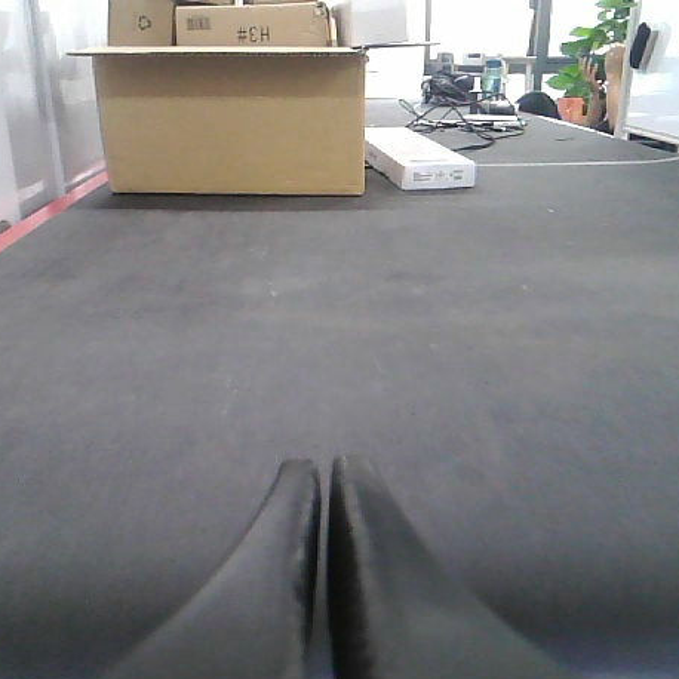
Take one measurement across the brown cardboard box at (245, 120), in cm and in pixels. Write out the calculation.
True span ≈ 43.6 cm
Edge pixels: (101, 120), (362, 120)
Span in pixels = 362 - 101 = 261 px
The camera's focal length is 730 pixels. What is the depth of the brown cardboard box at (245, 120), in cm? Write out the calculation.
Distance = focal length * true span / span in pixels = 730 * 43.6 / 261 = 121.9 cm
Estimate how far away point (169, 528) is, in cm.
41.7
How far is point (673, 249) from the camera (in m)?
0.946
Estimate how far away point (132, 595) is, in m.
0.382
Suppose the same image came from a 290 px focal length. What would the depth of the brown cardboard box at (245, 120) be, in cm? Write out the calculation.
Distance = focal length * true span / span in pixels = 290 * 43.6 / 261 = 48.4 cm
